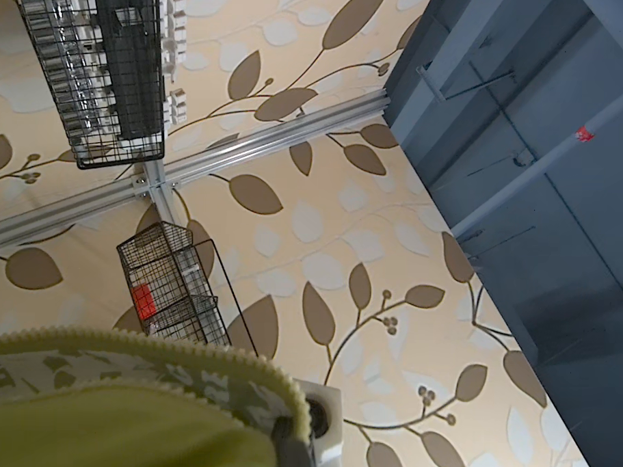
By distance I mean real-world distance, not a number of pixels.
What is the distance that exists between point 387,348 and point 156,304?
1.383 ft

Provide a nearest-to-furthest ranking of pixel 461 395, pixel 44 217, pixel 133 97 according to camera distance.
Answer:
pixel 133 97 → pixel 44 217 → pixel 461 395

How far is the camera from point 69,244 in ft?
2.649

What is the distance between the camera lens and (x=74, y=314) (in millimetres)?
771

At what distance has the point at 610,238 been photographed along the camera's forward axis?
116.26 inches

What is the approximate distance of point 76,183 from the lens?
30.20 inches

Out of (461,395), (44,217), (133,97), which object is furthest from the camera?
(461,395)

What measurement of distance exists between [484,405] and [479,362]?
0.070 meters

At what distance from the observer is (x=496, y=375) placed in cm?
89.2

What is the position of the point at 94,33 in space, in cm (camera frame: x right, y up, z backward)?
(-16.4, 14.1, -32.4)

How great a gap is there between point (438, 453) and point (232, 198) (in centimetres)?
56.2

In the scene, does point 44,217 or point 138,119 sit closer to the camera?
point 138,119

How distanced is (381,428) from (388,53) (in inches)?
25.72

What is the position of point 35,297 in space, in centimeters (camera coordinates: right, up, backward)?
(-48.3, -10.4, -76.6)

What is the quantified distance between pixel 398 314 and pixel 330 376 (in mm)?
172

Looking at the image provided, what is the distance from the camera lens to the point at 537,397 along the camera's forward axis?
0.896 meters

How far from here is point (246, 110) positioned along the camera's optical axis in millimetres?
831

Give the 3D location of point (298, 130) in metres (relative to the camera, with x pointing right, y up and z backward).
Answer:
(-0.031, 0.206, -0.958)

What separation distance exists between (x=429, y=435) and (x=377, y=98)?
25.40 inches

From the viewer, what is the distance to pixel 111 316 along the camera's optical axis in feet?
2.573

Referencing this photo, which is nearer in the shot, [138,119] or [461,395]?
[138,119]

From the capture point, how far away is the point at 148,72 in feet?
1.241
